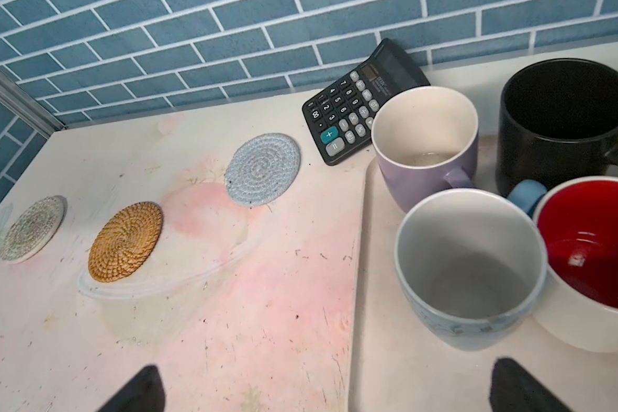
<question>The lavender cup sits on which side of the fingers, left or right?</question>
<answer>right</answer>
<question>Robot self-check: advance 20 inches in gripper direction; still short of the lavender cup?</question>
<answer>no</answer>
